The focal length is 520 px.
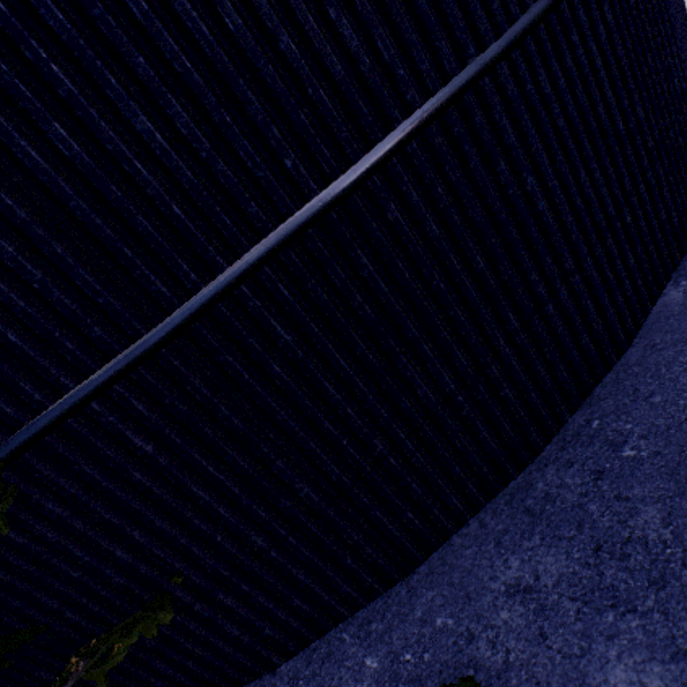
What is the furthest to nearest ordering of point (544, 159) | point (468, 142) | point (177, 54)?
1. point (544, 159)
2. point (468, 142)
3. point (177, 54)

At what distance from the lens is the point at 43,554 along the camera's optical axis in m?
3.67

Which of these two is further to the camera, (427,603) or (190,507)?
(427,603)

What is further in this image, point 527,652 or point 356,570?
point 356,570

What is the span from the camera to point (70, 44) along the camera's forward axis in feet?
8.67

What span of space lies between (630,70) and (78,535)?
5787mm

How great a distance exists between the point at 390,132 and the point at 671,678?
3674mm

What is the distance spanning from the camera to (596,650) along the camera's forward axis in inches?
127

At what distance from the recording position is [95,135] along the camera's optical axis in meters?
2.78

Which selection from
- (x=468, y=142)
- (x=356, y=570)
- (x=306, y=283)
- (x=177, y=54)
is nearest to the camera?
(x=177, y=54)

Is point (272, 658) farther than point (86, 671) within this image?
Yes

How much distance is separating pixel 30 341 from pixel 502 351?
3.27 metres

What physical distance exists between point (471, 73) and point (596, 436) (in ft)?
10.0

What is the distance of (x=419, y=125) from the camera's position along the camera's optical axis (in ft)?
11.1

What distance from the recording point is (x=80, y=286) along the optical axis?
9.81ft

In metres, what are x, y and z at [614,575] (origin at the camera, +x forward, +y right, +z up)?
(3.47, 1.87, -1.60)

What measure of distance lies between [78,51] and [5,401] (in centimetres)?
199

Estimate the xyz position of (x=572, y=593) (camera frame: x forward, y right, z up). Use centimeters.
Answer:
(355, 161, -175)

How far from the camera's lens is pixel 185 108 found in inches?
113

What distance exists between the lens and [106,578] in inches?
151

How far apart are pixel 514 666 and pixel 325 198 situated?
333 cm

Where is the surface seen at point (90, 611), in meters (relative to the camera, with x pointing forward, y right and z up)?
(3.99, -1.92, -2.04)

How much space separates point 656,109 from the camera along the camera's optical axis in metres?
4.90
